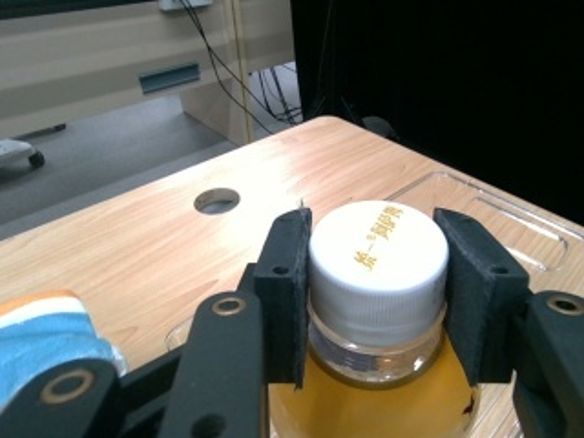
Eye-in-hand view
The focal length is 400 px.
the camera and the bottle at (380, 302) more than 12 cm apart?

nope

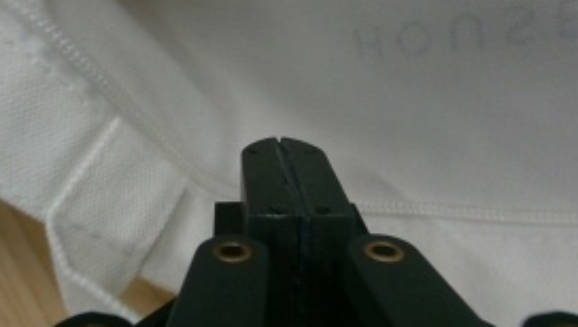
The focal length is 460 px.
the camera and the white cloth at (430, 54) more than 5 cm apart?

yep

